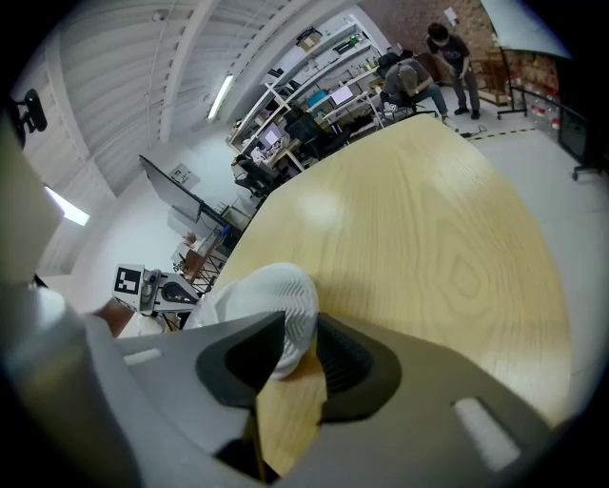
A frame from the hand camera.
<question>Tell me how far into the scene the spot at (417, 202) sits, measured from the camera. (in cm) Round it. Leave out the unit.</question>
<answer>13</answer>
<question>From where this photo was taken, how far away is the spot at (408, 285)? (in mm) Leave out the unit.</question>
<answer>97</answer>
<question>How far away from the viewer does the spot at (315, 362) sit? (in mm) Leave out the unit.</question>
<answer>106</answer>
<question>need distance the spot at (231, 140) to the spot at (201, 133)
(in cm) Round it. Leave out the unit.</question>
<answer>80</answer>
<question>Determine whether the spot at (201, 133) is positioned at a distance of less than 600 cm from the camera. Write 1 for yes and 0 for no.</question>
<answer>1</answer>
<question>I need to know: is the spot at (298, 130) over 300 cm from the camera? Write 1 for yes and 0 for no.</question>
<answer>0</answer>
